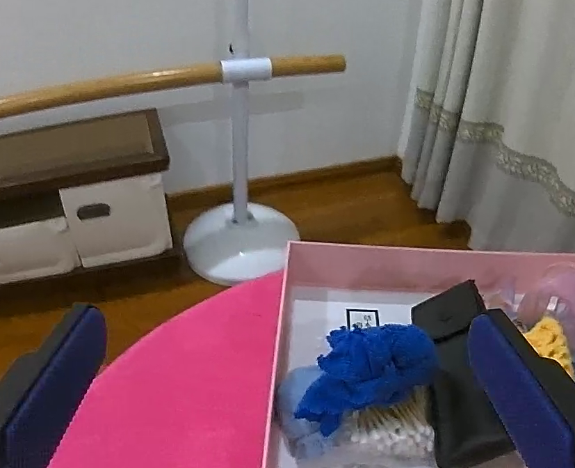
The nearer to the camera, of the round pink table seen at (159, 403) and the two-rail wooden barre seen at (243, 62), is the round pink table.
The nearer to the camera, of the black case seen at (458, 403) and the low white-and-brown cabinet seen at (20, 215), is the black case.
The nearer to the camera, of the pink box seen at (277, 403) and point (480, 281), is the pink box seen at (277, 403).
The nearer to the camera, of point (568, 389) and point (363, 95), is point (568, 389).
The nearer to the camera, of point (197, 228) and point (10, 208), is point (10, 208).
Looking through the camera, point (160, 285) is about 52.9 in away.
The segment joining point (160, 285) and the round pink table seen at (159, 403) has a length of 43.8 in.
